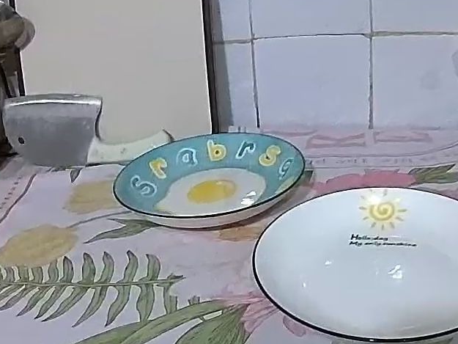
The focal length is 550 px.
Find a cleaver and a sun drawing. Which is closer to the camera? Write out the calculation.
Cleaver: pixel (50, 129), depth ≈ 66.9 cm
Sun drawing: pixel (380, 212), depth ≈ 49.7 cm
Comparison: 49.7 < 66.9
Answer: sun drawing
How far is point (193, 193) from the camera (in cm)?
57.4
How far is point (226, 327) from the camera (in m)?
0.400
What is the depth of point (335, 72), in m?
0.696
